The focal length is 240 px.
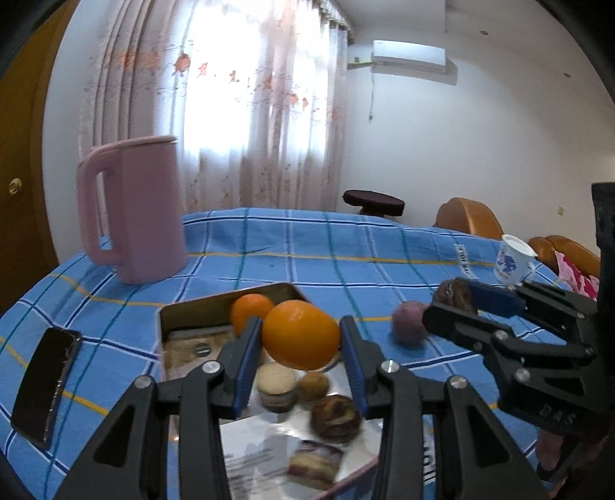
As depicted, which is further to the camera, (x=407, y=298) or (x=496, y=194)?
(x=496, y=194)

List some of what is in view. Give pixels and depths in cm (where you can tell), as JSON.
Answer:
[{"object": "purple fruit", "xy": [409, 323], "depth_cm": 22.5}, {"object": "white cup", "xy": [513, 265]}, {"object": "gold tin box", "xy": [215, 304], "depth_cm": 22.8}, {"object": "black phone", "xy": [46, 385]}, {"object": "pink jug", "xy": [135, 212], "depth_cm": 26.1}]

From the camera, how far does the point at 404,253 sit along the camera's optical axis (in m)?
0.436

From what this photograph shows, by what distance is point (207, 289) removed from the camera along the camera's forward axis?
307 mm

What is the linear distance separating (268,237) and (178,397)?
372mm

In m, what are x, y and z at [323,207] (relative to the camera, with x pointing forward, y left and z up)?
(2.353, -0.228, 0.564)

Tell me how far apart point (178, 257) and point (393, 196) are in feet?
8.163

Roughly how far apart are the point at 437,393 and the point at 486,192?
275.8 cm

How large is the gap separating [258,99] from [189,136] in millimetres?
537

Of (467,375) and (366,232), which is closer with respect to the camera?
(467,375)

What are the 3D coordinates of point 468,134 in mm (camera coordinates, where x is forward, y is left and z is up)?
(1715, -1763, 1349)

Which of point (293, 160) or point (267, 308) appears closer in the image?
point (267, 308)

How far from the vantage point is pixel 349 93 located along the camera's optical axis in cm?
211.4

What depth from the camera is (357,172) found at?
2.462 meters

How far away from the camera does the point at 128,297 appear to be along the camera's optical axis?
264 millimetres

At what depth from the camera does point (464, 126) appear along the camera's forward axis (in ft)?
5.580

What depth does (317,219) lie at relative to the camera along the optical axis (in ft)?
1.474

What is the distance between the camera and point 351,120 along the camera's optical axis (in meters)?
2.245
